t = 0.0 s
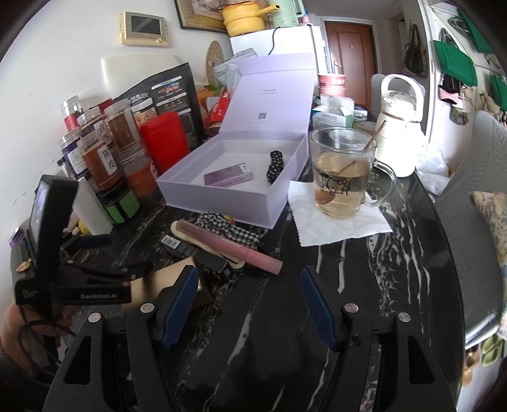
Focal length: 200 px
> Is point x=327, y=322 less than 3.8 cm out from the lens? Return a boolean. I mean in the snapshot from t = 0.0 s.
False
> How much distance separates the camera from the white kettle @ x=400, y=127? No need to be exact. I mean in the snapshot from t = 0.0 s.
23 cm.
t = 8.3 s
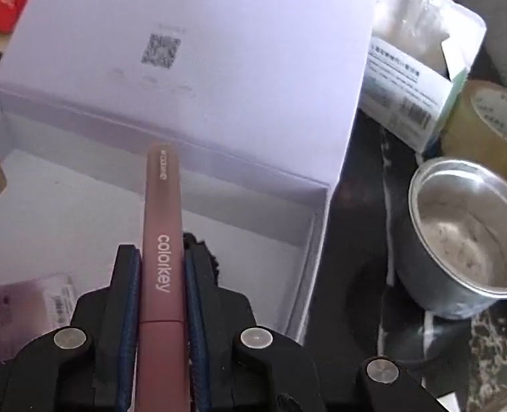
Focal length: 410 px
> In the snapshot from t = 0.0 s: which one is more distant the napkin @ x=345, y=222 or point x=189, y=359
The napkin @ x=345, y=222.
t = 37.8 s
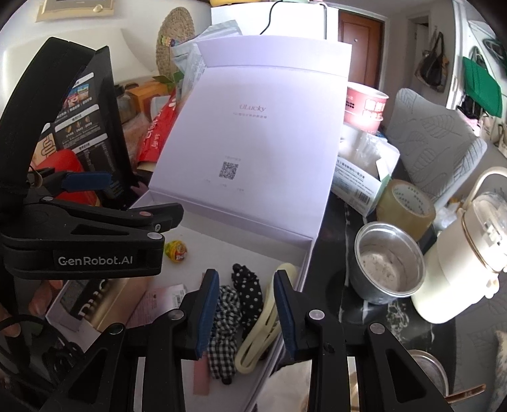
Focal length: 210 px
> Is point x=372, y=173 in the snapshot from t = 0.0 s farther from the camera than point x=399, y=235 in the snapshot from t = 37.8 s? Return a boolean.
True
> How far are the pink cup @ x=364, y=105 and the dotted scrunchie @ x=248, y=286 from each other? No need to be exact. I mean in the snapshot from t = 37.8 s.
31 cm.
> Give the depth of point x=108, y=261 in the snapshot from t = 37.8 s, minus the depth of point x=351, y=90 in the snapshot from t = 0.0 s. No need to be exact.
-268 cm.
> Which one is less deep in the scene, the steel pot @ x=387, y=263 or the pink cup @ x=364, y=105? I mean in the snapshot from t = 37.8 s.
The steel pot.
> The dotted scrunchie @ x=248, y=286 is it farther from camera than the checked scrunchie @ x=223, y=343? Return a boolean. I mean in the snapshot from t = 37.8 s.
True
